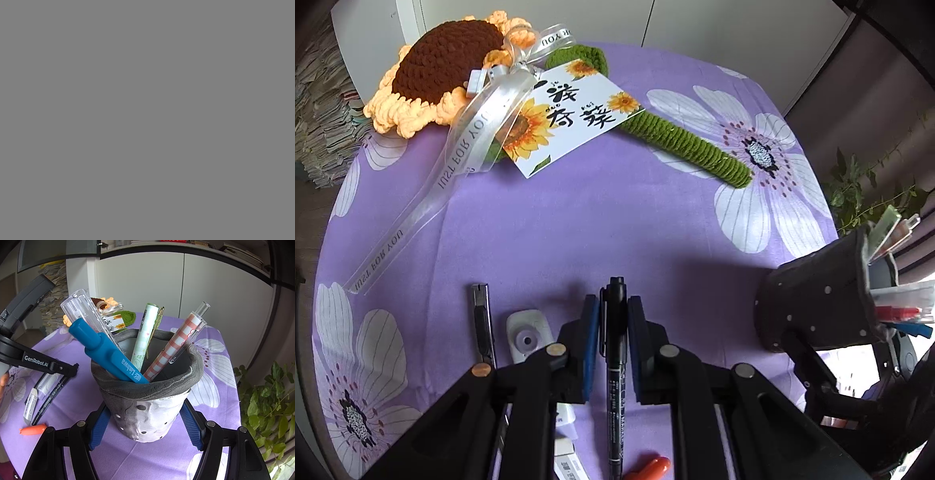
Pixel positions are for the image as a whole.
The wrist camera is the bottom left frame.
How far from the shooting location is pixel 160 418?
73 millimetres

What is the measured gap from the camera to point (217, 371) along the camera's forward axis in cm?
20.3

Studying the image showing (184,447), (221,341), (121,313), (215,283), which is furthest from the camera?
(215,283)

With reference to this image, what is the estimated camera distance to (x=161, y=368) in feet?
0.311

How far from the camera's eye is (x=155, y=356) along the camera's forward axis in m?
0.104

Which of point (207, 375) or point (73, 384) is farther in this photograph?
point (207, 375)

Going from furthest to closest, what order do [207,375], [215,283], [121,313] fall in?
[215,283] → [121,313] → [207,375]

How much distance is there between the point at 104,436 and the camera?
111 millimetres

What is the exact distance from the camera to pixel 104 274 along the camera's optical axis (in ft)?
1.840

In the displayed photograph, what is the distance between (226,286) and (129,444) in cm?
68.2

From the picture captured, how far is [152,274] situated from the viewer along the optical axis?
50.2 cm

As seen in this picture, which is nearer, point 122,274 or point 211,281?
point 211,281

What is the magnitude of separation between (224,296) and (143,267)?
0.433m

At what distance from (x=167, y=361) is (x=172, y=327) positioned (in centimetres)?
28.3

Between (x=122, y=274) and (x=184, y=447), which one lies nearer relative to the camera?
(x=184, y=447)

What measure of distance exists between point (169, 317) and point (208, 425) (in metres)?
0.402

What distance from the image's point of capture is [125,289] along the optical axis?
0.598m

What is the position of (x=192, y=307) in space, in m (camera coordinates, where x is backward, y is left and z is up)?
(-0.545, -0.234, 0.276)

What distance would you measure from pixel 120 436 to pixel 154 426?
0.203ft

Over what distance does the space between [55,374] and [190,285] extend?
629 mm

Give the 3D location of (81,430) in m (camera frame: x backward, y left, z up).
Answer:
(-0.061, 0.044, -0.046)

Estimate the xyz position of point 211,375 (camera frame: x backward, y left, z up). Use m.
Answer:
(-0.194, -0.117, -0.026)

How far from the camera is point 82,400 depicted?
0.488 feet
